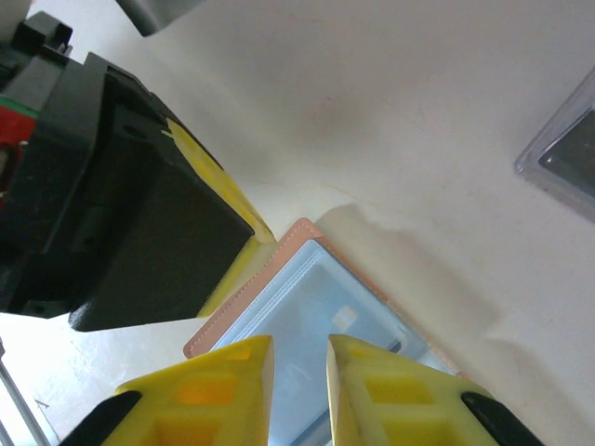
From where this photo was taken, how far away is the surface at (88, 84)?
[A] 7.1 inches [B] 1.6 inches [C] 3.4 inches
[C] 3.4 inches
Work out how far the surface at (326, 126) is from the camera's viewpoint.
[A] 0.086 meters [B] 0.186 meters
[B] 0.186 meters
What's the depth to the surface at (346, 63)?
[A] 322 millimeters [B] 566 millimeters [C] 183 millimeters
[C] 183 millimeters
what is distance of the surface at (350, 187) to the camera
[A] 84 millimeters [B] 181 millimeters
[B] 181 millimeters
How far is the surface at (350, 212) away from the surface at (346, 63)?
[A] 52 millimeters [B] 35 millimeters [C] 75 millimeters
[C] 75 millimeters
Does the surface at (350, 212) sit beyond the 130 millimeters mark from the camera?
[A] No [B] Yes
[B] Yes
